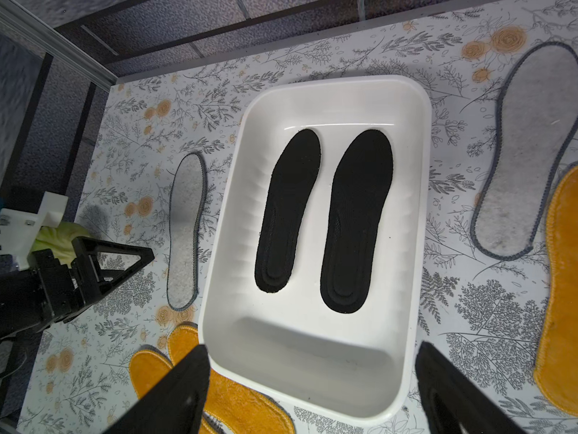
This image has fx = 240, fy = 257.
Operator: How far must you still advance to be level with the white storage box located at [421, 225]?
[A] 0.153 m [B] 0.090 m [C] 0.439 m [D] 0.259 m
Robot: A
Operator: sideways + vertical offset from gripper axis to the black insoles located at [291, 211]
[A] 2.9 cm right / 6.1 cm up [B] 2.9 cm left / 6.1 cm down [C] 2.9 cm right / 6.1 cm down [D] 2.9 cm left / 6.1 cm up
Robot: B
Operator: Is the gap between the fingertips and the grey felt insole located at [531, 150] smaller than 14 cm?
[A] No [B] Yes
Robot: A
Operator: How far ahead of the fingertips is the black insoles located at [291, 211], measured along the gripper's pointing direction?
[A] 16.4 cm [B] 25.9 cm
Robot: B
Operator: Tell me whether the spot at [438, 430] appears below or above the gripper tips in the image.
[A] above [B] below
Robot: B
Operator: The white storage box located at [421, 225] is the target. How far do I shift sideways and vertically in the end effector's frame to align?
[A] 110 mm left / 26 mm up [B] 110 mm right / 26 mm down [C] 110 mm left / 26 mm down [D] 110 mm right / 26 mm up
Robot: B
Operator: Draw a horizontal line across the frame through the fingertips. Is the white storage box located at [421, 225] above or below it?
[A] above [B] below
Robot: A
